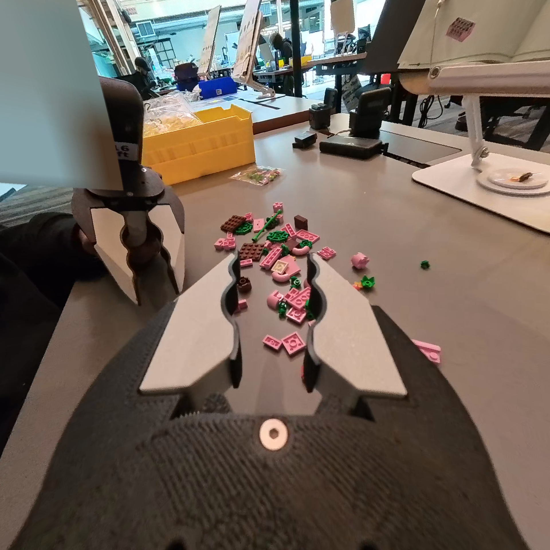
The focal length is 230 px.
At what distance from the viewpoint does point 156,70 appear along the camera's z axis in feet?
16.30

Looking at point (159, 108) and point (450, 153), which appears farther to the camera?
point (159, 108)

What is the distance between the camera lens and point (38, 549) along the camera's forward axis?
39 mm

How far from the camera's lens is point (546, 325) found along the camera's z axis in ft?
0.59

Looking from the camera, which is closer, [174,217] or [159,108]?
[174,217]

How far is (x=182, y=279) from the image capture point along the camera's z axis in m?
0.23

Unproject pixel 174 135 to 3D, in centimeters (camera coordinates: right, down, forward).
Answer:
(-20.5, -28.5, 47.2)

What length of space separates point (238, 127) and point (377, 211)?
1.185 ft

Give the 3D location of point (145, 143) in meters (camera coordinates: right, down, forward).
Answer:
(-0.259, -0.263, 0.462)

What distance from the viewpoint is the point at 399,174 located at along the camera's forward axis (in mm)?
408

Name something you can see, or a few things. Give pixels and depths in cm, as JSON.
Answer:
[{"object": "yellow bin", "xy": [196, 143], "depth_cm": 49.4}]

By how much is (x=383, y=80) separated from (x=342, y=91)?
508mm

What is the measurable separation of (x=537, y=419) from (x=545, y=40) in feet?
1.03

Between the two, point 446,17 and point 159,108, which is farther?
point 159,108

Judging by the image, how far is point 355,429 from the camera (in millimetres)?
51

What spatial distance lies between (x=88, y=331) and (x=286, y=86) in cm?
488.9

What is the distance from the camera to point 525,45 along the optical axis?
21.5 centimetres

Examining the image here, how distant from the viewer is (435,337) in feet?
0.61
